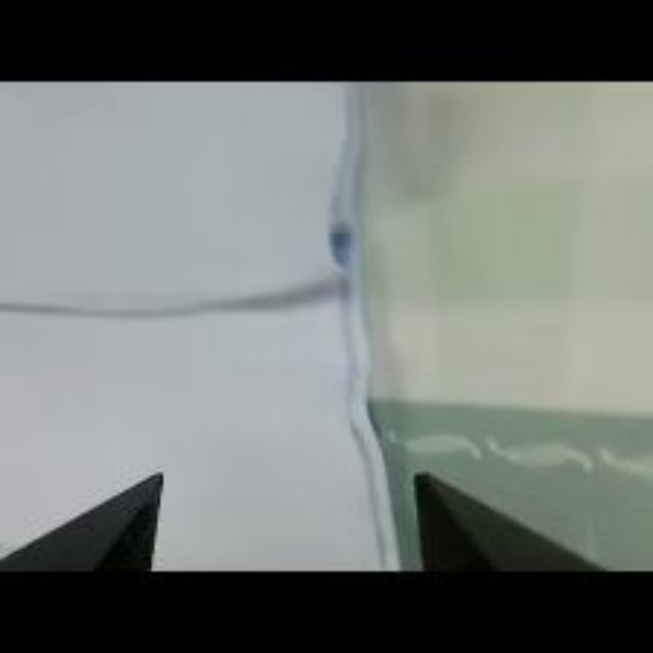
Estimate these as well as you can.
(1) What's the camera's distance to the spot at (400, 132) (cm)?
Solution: 19.7 cm
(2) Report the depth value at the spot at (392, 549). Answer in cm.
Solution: 28.2 cm
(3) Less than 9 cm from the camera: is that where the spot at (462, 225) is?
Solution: no
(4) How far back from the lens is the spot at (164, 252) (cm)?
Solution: 25.4 cm
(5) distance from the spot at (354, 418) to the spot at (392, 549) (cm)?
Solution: 6.6 cm
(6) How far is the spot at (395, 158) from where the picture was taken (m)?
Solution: 0.201 m
